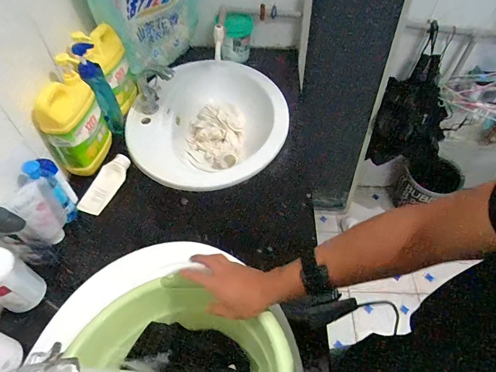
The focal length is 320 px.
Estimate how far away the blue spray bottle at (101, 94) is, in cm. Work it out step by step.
Edges: (78, 42), (119, 135)
Physical size: about 25.3 cm
Size in pixels = sqrt((119 - 78)^2 + (135 - 42)^2) = 102 px
Distance from the camera = focal length * physical size / size in pixels = 320 * 25.3 / 102 = 79.4 cm
